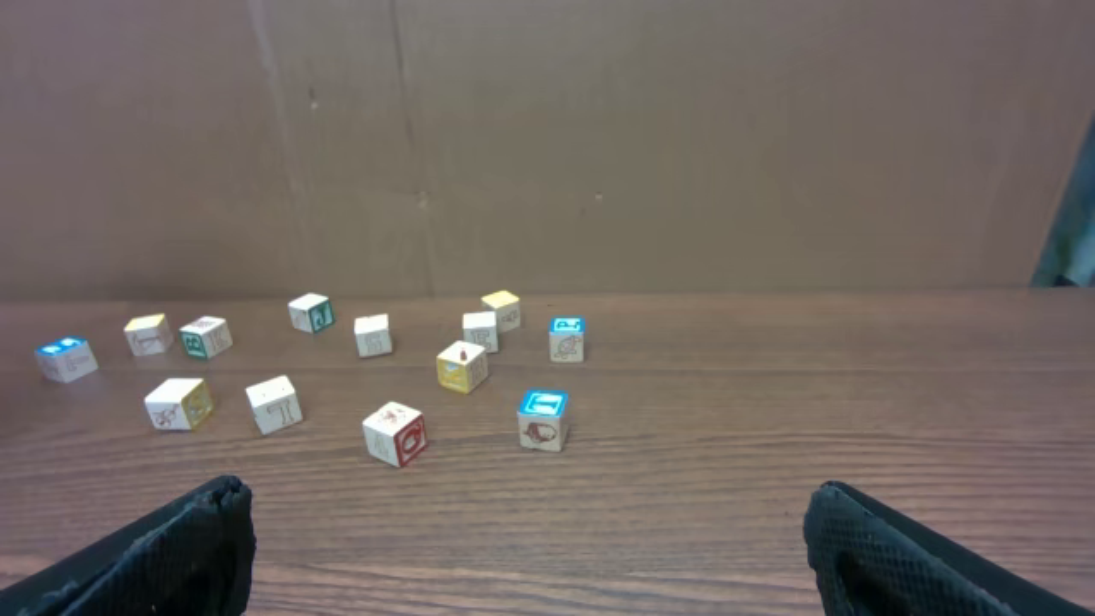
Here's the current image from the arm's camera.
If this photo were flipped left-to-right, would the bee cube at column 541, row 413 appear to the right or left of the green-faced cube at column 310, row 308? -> left
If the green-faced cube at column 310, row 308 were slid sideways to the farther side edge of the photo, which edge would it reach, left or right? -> right
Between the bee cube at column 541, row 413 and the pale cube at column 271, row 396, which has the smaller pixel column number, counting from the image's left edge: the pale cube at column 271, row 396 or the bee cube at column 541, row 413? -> the pale cube
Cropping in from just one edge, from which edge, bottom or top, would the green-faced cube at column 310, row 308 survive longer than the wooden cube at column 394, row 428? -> bottom
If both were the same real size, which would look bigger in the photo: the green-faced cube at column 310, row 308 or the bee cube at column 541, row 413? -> the bee cube
